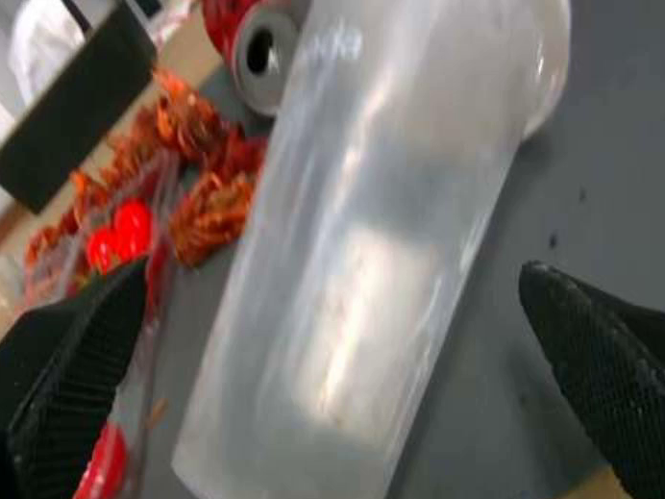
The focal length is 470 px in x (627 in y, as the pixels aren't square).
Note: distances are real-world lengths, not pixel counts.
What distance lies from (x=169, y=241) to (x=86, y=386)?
0.199m

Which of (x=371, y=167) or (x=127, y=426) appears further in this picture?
(x=127, y=426)

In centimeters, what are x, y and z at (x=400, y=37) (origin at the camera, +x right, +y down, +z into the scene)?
(1.9, -4.5, 13.3)

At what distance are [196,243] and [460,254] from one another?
171 millimetres

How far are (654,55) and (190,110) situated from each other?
0.290 meters

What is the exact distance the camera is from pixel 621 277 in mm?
142

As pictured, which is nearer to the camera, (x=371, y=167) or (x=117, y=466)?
(x=371, y=167)

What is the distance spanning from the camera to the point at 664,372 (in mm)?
83

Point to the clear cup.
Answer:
(368, 242)

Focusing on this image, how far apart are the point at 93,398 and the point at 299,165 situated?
7.2 cm

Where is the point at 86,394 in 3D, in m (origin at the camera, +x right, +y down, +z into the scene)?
(-0.050, 0.022, 0.091)

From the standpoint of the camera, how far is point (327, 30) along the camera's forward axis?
0.144m

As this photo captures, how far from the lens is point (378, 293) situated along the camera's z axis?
5.26 inches

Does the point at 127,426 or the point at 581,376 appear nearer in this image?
the point at 581,376

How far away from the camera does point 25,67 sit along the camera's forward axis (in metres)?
0.576

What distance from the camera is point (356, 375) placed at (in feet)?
0.429

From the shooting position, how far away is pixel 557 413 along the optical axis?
5.29 inches

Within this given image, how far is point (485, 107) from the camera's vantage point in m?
0.143
